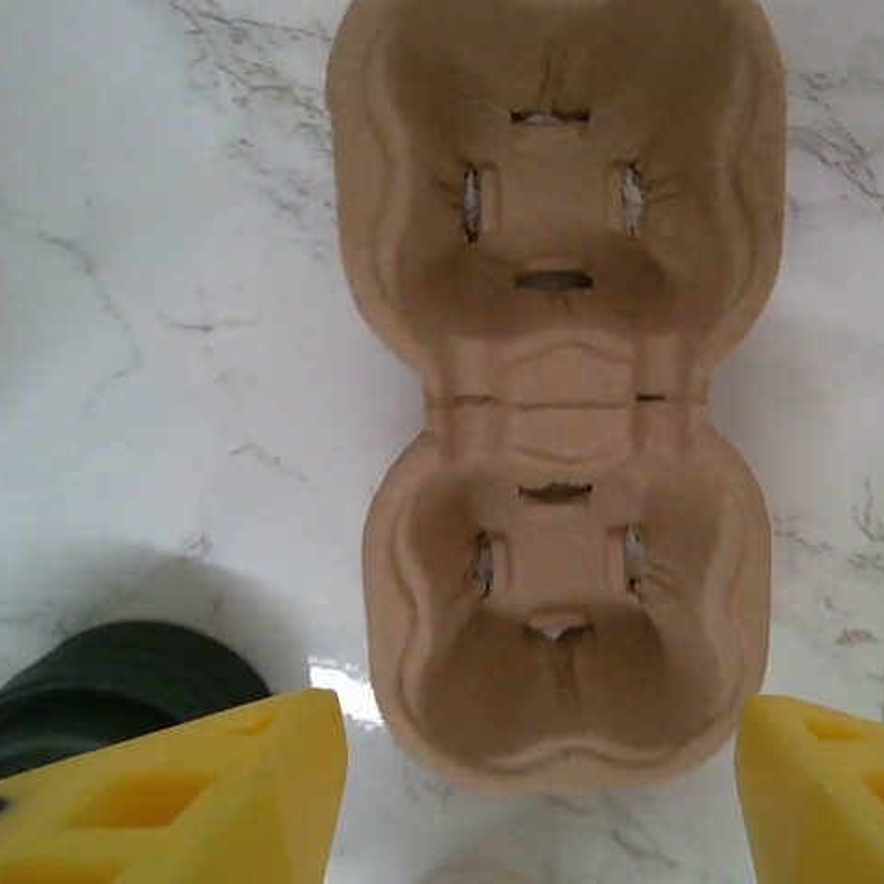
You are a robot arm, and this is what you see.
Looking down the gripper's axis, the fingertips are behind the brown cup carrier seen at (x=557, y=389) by 0.10 m.
